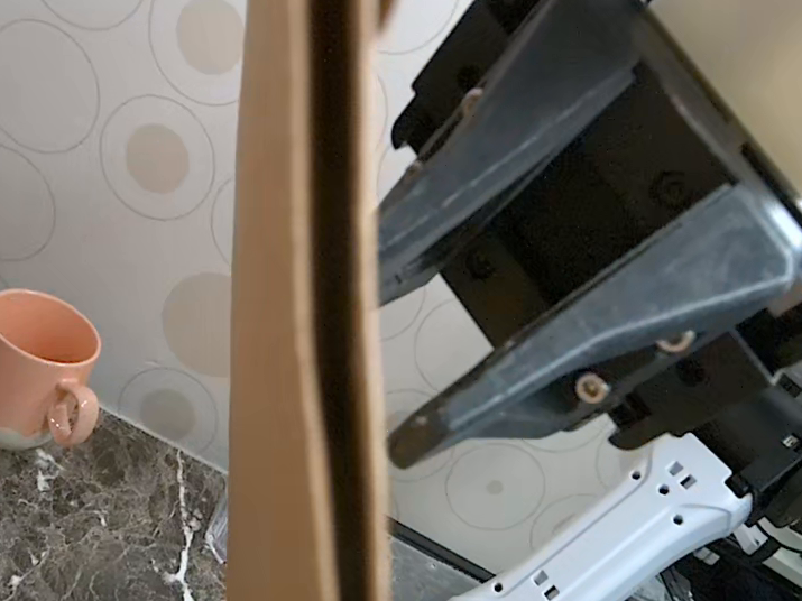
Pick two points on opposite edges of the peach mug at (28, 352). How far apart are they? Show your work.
Real span ≈ 12.0 cm
Edge pixels: (27, 289), (30, 449)
Span in pixels = sqrt((30 - 27)^2 + (449 - 289)^2) = 160 px
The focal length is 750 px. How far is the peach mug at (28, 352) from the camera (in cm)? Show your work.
Depth = focal length * real span / span in pixels = 750 * 12.0 / 160 = 56.2 cm
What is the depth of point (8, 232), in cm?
71.3
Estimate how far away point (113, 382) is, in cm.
77.4
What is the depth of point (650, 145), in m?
0.150
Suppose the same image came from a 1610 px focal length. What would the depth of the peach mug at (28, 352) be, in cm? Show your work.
Depth = focal length * real span / span in pixels = 1610 * 12.0 / 160 = 120.8 cm
